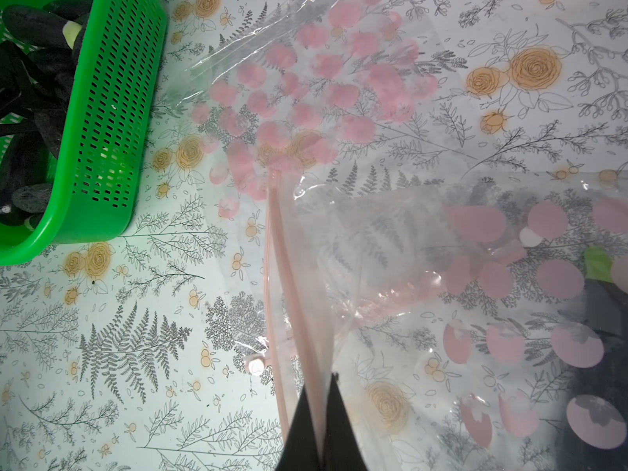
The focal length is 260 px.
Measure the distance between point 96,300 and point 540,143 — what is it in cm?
49.1

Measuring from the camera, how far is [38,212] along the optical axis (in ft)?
1.119

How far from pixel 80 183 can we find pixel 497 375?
0.394 meters

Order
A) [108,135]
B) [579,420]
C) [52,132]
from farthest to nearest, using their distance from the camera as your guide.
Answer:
1. [52,132]
2. [108,135]
3. [579,420]

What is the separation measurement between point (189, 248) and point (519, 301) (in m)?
0.320

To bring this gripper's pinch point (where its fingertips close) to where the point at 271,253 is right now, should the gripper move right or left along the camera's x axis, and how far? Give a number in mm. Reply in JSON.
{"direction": "left", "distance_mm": 44}

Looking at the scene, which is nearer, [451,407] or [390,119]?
[451,407]

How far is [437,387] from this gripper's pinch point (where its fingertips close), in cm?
16.6

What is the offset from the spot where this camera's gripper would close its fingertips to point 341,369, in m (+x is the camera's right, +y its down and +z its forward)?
(0.023, 0.060, 0.139)

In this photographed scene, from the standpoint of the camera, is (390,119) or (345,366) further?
(390,119)

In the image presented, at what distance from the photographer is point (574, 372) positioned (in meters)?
0.191

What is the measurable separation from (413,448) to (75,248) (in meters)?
0.438

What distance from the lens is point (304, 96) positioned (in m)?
0.294

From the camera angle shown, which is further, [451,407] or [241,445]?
[241,445]

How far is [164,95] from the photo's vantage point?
351mm

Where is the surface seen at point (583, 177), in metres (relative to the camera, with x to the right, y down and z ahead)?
(0.218, -0.043, 0.211)

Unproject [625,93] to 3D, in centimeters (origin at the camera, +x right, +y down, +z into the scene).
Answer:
(25.5, -10.9, 21.3)

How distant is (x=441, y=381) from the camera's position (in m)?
0.212

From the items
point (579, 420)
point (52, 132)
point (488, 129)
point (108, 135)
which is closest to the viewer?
point (579, 420)

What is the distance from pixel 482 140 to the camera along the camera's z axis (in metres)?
0.236

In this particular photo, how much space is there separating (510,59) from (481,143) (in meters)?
0.080

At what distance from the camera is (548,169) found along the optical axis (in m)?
0.218

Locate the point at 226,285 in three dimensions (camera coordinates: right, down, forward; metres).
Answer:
(-0.092, 0.050, 0.280)

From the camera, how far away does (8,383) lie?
0.337 m

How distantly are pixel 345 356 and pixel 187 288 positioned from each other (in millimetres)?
182

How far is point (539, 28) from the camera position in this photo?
240 millimetres

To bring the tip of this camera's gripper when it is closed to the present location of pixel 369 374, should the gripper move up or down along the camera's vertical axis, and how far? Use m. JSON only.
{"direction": "down", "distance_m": 0.061}
